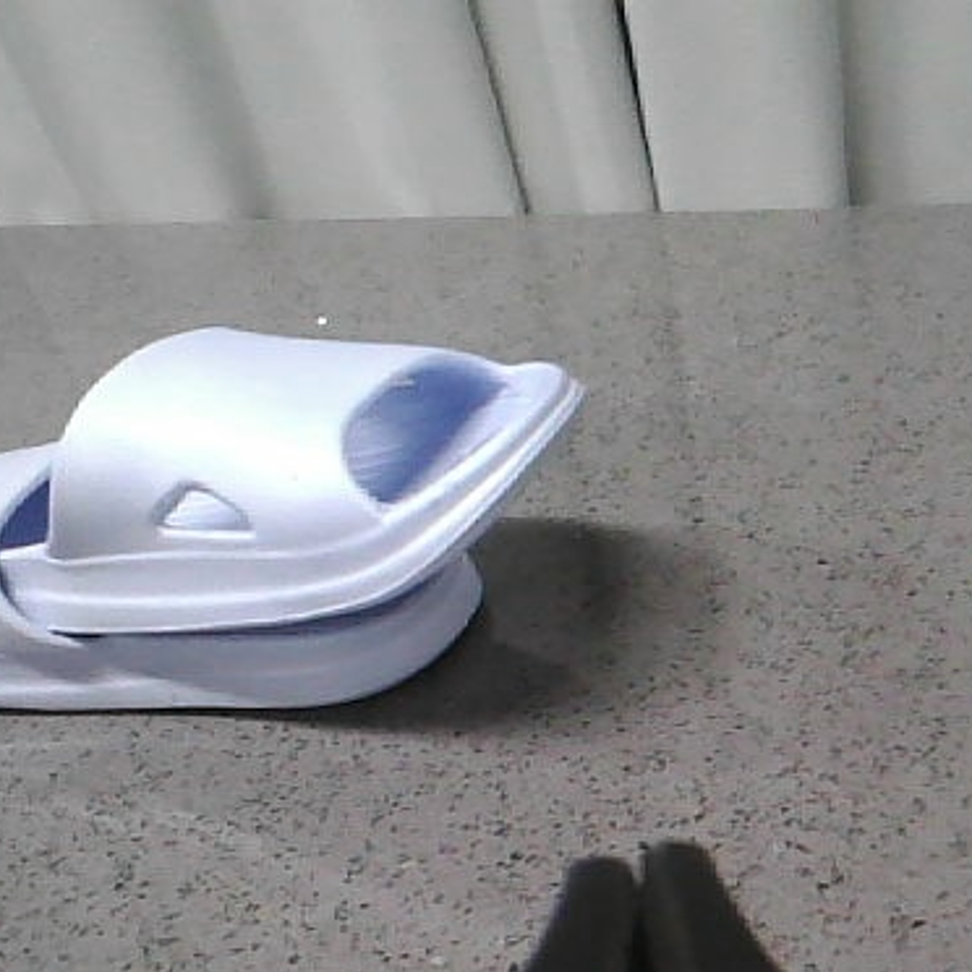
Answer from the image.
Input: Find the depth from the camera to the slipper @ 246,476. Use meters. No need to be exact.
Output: Somewhere near 0.32 m.
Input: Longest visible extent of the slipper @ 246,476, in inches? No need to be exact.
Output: That's around 5 in.
